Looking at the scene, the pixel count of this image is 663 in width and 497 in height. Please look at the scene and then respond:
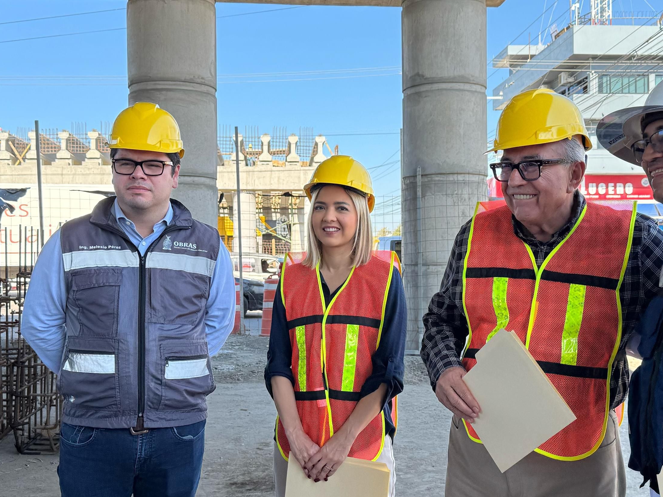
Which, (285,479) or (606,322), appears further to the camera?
(285,479)

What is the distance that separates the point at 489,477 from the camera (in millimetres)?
2886

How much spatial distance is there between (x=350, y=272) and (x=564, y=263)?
0.96 meters

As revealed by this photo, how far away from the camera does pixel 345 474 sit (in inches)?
127

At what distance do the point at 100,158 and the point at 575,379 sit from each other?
39.1m

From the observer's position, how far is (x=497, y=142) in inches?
112

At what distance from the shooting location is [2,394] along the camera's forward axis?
306 inches

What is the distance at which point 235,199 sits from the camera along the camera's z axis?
3732 centimetres

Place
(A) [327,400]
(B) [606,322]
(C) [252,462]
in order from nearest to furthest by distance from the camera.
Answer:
(B) [606,322] → (A) [327,400] → (C) [252,462]

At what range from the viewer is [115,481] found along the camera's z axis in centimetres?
319

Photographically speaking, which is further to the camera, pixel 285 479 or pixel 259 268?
pixel 259 268

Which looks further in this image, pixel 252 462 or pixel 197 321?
pixel 252 462

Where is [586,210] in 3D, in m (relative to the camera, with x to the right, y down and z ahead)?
(0.92, -0.14, 2.89)

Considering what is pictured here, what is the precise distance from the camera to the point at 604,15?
6967 centimetres

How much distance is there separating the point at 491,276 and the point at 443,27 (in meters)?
8.69

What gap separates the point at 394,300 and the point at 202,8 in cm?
850

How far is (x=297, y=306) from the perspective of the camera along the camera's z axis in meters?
3.43

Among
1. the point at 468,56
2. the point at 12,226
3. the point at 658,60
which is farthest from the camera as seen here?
the point at 658,60

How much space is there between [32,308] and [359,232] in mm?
1407

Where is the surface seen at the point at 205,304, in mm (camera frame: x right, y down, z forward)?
(-540, 239, 3479)

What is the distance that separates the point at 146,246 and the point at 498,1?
963 centimetres

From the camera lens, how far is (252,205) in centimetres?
4069

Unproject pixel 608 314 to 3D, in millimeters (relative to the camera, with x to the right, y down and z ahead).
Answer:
(959, 227, 2775)
